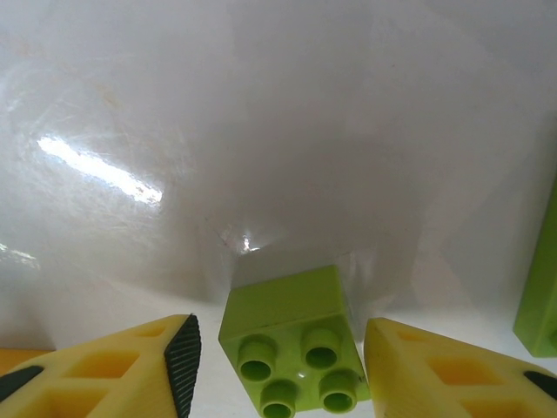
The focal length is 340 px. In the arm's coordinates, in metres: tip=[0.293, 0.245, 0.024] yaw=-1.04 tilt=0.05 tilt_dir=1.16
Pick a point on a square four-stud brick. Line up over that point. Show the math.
Square four-stud brick: at (296, 347)
Spot straight below the gripper: (281, 331)
Gap right in the image ~ 0.004 m
Gap up in the image ~ 0.005 m (as if seen from straight overhead; perspective puts the point's pixel below the landing spot)
Image right, in the arm's axes = (cos(yaw), sin(yaw)) = (cos(-1.04), sin(-1.04)) = (0.506, -0.862)
Image up, in the arm's axes = (-sin(yaw), cos(yaw)) = (0.862, 0.506)
Move = gap right * image right + gap up * image up = 0.004 * (0.506, -0.862) + 0.005 * (0.862, 0.506) = (0.006, -0.001) m
New position = tip + move = (0.293, 0.245) + (0.006, -0.001) = (0.299, 0.244) m
Distance to move = sqrt(0.006**2 + (-0.001)**2) = 0.006 m
Already lined up (within 0.02 m)? 0.006 < 0.02, so yes
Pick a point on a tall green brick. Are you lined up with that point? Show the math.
Tall green brick: at (541, 288)
Spot straight below the gripper: (281, 331)
Gap right in the image ~ 0.067 m
Gap up in the image ~ 0.014 m
Image right, in the arm's axes = (cos(yaw), sin(yaw)) = (cos(-1.04), sin(-1.04)) = (0.506, -0.862)
Image up, in the arm's axes = (-sin(yaw), cos(yaw)) = (0.862, 0.506)
Move = gap right * image right + gap up * image up = 0.067 * (0.506, -0.862) + 0.014 * (0.862, 0.506) = (0.046, -0.051) m
New position = tip + move = (0.293, 0.245) + (0.046, -0.051) = (0.339, 0.194) m
Distance to move = sqrt(0.046**2 + (-0.051)**2) = 0.069 m
Lined up (within 0.02 m)? 0.069 >= 0.02, so no
